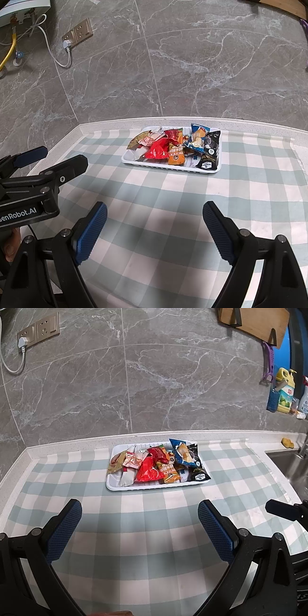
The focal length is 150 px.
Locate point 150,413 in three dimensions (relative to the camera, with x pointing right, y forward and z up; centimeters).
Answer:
(-1.1, 45.9, 15.7)

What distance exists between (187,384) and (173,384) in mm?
45

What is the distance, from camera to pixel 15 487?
0.335 meters

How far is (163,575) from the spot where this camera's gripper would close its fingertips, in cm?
19.7

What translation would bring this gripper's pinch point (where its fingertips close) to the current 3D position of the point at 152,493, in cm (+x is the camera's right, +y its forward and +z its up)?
(1.2, 23.9, -4.6)

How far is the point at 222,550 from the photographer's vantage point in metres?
0.069

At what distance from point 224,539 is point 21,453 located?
0.671 metres

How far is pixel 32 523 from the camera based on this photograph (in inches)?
10.22

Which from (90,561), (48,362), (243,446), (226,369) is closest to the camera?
(90,561)

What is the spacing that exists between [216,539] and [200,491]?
1.010ft

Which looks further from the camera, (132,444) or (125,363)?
(132,444)

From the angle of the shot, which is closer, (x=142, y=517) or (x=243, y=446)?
(x=142, y=517)

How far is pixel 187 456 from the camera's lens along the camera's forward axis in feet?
1.218

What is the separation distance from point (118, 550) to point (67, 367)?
0.499 metres

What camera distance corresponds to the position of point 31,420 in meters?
0.386

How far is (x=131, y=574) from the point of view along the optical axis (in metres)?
0.212

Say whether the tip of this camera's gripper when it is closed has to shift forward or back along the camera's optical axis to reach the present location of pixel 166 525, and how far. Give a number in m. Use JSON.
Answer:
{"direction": "forward", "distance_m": 0.170}

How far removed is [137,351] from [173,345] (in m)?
0.105

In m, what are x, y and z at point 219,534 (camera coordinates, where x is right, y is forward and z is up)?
(0.042, 0.077, -0.045)

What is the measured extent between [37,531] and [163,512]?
0.956 feet

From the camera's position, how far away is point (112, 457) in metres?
0.442

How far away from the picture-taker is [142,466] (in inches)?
14.64

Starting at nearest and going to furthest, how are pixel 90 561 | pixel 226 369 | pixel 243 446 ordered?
pixel 90 561
pixel 226 369
pixel 243 446

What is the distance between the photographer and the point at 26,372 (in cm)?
27.1

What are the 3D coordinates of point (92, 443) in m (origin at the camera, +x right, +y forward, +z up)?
(-0.215, 0.479, 0.066)

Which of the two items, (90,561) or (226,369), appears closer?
(90,561)

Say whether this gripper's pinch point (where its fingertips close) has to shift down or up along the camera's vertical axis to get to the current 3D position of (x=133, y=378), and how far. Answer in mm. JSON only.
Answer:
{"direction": "up", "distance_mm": 280}
